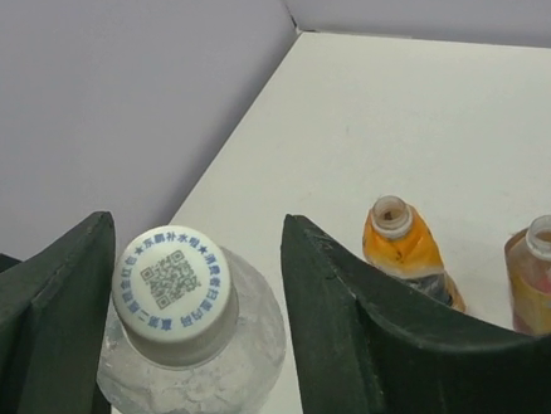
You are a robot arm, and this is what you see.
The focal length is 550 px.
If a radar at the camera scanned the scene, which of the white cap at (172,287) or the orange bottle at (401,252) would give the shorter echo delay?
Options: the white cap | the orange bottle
the white cap
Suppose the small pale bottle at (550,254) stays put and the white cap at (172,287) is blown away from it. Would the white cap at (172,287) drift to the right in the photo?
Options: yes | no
no
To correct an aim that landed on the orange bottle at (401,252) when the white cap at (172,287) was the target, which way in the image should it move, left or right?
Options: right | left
left
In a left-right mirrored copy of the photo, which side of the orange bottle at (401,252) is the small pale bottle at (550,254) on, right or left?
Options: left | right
left
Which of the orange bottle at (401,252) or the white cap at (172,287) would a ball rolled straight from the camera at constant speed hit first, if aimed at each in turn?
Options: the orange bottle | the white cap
the white cap
